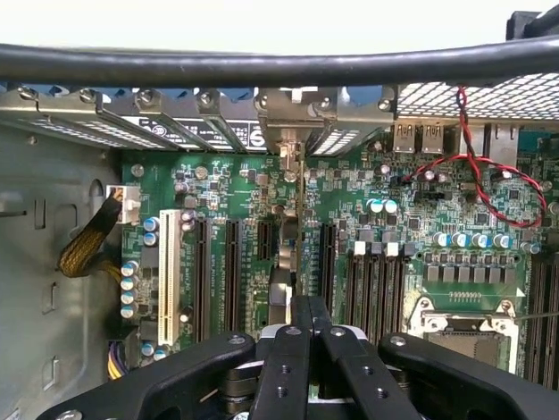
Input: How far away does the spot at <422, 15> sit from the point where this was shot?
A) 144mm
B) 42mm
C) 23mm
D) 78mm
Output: D
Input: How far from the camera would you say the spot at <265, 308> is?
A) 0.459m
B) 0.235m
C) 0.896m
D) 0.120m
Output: B
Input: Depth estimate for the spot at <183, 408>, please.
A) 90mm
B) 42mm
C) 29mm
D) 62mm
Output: A
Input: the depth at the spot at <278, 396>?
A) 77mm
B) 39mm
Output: A
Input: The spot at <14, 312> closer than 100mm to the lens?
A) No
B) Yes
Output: A
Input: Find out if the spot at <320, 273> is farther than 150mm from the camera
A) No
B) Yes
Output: B
